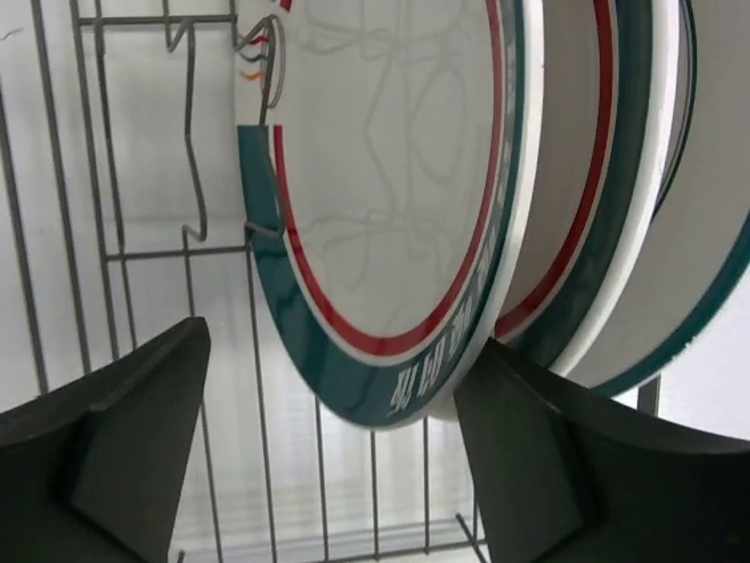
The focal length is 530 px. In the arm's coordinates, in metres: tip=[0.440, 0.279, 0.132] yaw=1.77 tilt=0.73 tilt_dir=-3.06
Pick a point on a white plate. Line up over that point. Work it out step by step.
White plate: pixel (694, 254)
Where the gripper would land: (314, 306)
Gap right in the picture ≈ 0.081 m
Gap up in the picture ≈ 0.026 m
Picture right, in the arm's axes = (cos(yaw), sin(yaw)) = (cos(1.77), sin(1.77)) = (-0.198, 0.980)
Picture up, in the arm's axes = (-sin(yaw), cos(yaw)) = (-0.980, -0.198)
Move = gap right * picture right + gap up * picture up = 0.081 * (-0.198, 0.980) + 0.026 * (-0.980, -0.198) = (-0.042, 0.074) m
Goal = tip + move = (0.440, 0.279) + (-0.042, 0.074) = (0.398, 0.353) m
Distance to move = sqrt((-0.042)^2 + 0.074^2) = 0.085 m
Lined up before moving (within 0.02 m)? 0.085 >= 0.02, so no
